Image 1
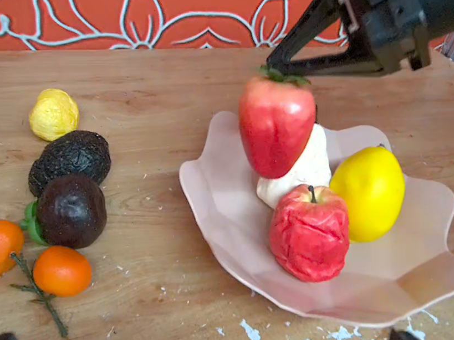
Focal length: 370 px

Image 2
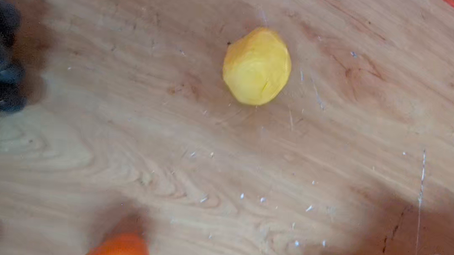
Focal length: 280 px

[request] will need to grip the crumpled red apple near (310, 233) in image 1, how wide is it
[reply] around 6 cm
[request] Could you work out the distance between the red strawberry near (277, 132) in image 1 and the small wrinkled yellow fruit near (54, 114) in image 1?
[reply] around 26 cm
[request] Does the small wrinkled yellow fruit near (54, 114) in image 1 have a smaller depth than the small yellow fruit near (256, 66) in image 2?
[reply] no
